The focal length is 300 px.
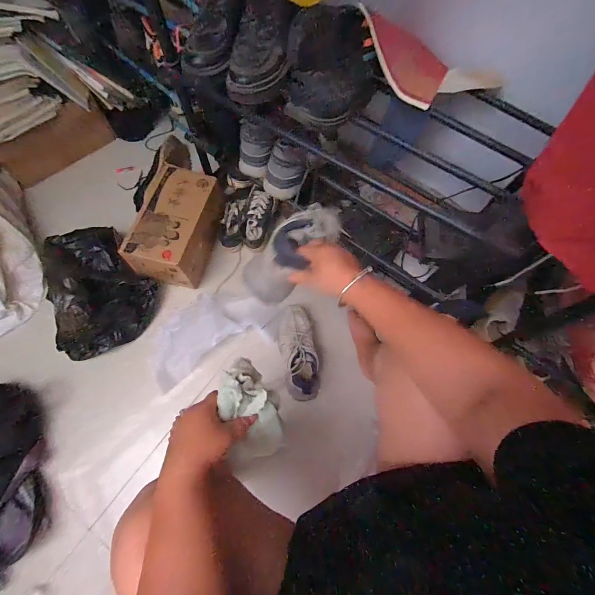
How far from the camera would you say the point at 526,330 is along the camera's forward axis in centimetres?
56.4

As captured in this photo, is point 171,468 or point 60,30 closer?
point 171,468

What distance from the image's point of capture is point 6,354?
3.057ft

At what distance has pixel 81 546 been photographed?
73.0 cm

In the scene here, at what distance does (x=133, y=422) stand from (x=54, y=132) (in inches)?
38.61

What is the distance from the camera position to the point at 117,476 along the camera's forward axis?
79.6cm

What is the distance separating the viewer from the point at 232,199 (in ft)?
3.23

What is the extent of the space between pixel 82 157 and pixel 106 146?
9.1cm

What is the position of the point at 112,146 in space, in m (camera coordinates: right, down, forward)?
(-0.688, -0.563, 1.121)

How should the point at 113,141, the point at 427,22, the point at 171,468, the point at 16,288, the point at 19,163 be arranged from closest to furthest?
the point at 171,468 < the point at 427,22 < the point at 16,288 < the point at 19,163 < the point at 113,141

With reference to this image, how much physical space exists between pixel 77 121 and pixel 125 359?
0.83m

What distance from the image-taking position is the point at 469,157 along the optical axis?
62.1cm

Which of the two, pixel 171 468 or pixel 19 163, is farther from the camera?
pixel 19 163

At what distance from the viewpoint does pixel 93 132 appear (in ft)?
3.51

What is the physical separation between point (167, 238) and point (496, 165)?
30.67 inches

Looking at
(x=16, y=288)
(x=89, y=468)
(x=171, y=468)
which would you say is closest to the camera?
(x=171, y=468)

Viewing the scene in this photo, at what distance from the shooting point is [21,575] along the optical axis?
70.8cm

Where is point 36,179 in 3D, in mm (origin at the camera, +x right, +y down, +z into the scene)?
(-875, -397, 1009)

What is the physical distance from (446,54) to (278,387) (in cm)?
86.0

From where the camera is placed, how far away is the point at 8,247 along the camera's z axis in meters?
0.89

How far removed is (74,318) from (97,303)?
65mm

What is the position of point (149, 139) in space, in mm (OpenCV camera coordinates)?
(-565, -606, 1152)
